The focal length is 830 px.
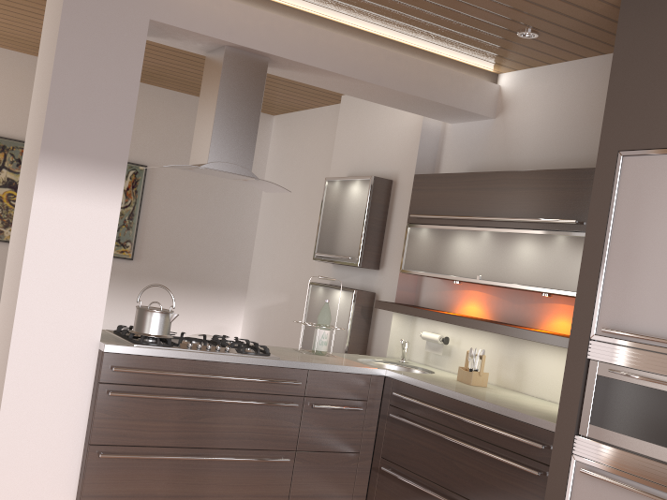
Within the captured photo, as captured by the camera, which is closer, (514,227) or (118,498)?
(118,498)

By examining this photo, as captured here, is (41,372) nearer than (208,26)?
Yes

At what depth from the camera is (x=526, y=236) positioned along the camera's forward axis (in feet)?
13.7

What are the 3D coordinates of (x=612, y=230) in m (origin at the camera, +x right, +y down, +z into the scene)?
(1.11, -0.08, 3.39)

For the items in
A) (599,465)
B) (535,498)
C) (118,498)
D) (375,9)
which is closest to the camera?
(599,465)

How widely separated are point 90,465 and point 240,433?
760 millimetres

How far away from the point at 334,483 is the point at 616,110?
2.37m

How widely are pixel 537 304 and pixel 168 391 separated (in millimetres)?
1989

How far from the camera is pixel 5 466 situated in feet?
11.9

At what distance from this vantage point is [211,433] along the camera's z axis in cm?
405

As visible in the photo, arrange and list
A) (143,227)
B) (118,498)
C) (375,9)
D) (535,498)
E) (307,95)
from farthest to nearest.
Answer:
(143,227), (307,95), (375,9), (118,498), (535,498)

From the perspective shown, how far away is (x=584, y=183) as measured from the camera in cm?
392

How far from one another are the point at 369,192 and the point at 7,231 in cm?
292

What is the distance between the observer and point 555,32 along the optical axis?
13.4ft

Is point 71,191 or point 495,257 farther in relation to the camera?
point 495,257

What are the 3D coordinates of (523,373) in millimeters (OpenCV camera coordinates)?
(1010, 658, 4489)

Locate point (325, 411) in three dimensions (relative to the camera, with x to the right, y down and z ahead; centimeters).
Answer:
(-4, 86, 439)

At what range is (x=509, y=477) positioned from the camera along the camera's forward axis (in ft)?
12.1

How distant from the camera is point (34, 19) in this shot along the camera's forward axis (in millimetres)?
5242

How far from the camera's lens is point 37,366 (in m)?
3.67

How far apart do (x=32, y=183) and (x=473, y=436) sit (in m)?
2.35

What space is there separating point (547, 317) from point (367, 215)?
4.83 feet

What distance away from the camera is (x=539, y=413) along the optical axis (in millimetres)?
3779
